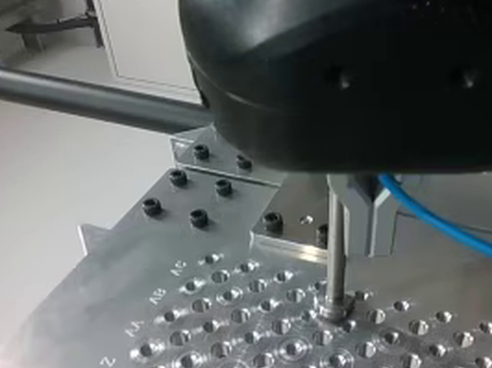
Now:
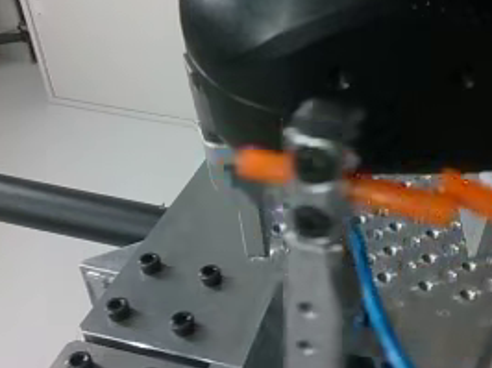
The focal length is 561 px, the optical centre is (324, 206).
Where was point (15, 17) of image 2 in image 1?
[84, 4]
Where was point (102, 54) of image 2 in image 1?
[162, 36]
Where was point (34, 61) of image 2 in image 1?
[100, 45]
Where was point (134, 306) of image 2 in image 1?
[211, 152]
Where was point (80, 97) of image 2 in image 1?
[141, 76]
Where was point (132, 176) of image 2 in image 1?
hidden
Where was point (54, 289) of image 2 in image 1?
hidden
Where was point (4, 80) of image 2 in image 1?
[73, 62]
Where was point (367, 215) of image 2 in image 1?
hidden
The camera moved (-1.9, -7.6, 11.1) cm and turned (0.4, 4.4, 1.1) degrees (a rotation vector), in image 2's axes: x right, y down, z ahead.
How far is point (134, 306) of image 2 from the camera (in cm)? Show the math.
Match in image 1: (211, 152)
Lens distortion: small
Corrected for the turn = (211, 152) rotated by (-0.4, -4.4, -1.1) degrees = (164, 158)
Parallax in y = 158 - 306 = -148 px
Pixels from centre = 158 - 206 = -48 px
Depth = (focal length * move down - pixels from centre * move ahead) / parallax = (561 * (-7.6) - (-48) * 11.1) / (-148) = (-4263.6 - (-532.8)) / (-148) = -3730.8 / (-148) = 25.2 cm
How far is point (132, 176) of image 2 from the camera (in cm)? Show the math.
Match in image 1: hidden, so can't triangulate
Depth by eye ≈ 153.2 cm
